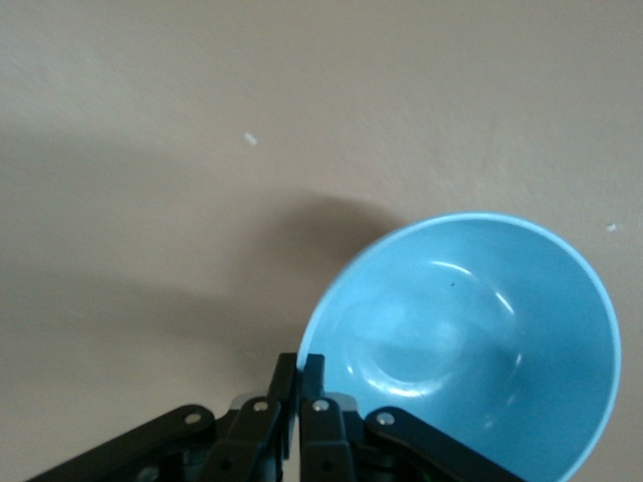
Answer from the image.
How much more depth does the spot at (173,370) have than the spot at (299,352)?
79 millimetres

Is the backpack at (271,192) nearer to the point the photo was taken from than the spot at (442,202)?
Not in this picture

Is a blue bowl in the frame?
Yes

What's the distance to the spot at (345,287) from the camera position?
181 millimetres

